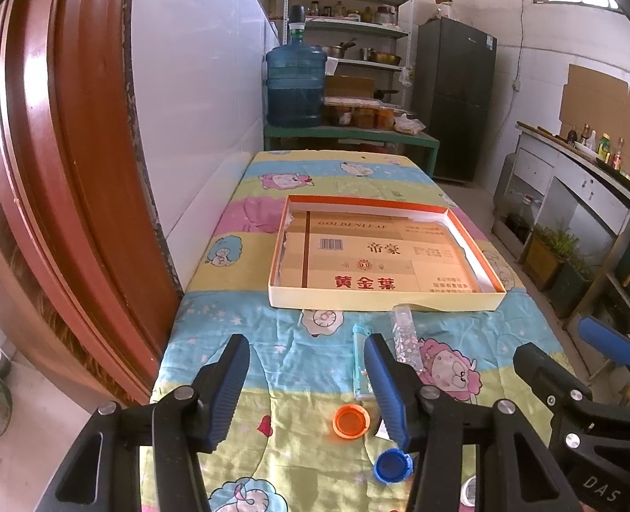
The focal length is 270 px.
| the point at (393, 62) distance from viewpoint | 170.9 centimeters |
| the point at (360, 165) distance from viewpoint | 71.6 centimeters |
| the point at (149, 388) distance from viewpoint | 27.8 centimeters |
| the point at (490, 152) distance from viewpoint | 197.8 centimeters |
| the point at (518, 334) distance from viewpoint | 27.2 centimeters |
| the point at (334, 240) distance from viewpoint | 39.6 centimeters |
